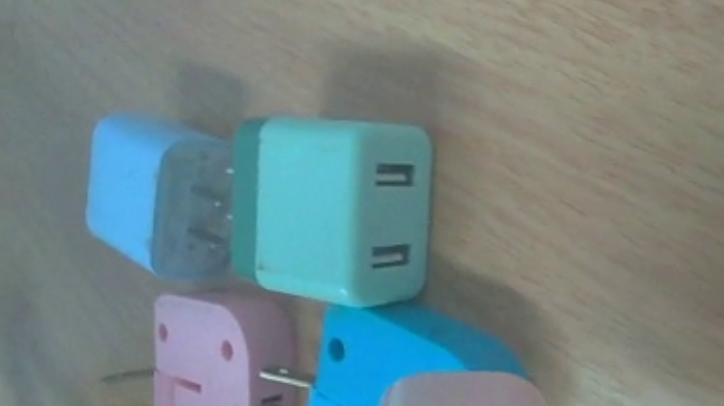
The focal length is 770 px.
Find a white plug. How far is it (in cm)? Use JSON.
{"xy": [160, 173], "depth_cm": 21.1}
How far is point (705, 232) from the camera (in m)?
0.136
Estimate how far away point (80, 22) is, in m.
0.301
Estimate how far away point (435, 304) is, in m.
0.179
